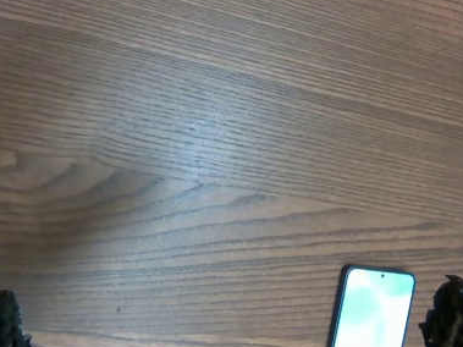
How deep is the phone at [375, 295] relative to the fingertips, in the gripper's pointing direction?
Approx. 7.8 inches
Left or right of the claw is the phone at [375, 295]?
Right
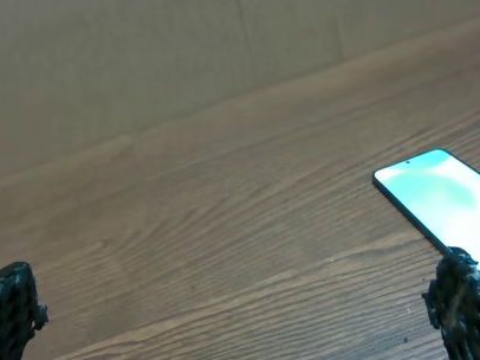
How deep is the phone at [472, 217] relative to the fingertips, in the gripper's pointing direction?
Approx. 6.5 inches
Left or right of the claw is the phone at [472, 217]?
Right
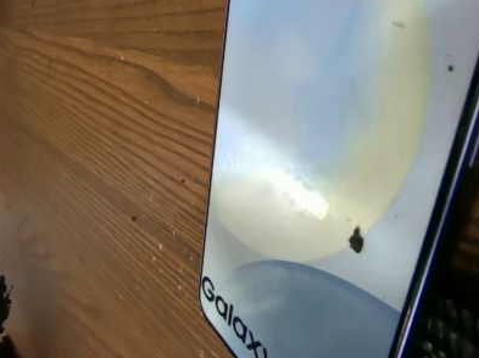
How deep is the phone at [378, 3] relative to the fingertips, in the gripper's pointing direction?
Approx. 0.6 inches
Left or right of the claw is the phone at [378, 3]?
Right
